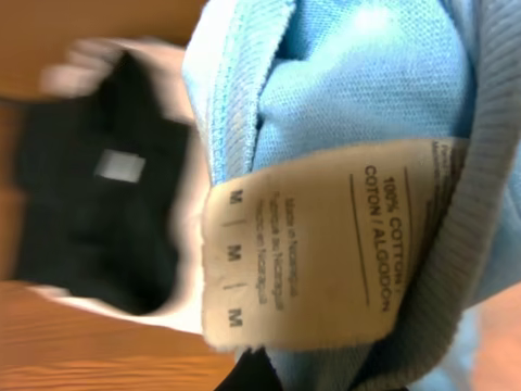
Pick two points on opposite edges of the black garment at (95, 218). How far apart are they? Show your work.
Physical size: about 20.8 cm
Endpoints: (89, 297), (107, 76)
Size in pixels = sqrt((107 - 89)^2 + (297 - 76)^2) = 222 px
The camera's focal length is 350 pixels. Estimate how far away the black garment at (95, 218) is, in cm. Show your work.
Distance from the camera = focal length * physical size / size in pixels = 350 * 20.8 / 222 = 32.8 cm
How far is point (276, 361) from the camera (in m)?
0.067
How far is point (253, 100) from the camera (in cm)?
9.7
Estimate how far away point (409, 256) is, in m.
0.079
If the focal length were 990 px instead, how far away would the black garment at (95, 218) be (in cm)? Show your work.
Distance from the camera = focal length * physical size / size in pixels = 990 * 20.8 / 222 = 92.8 cm
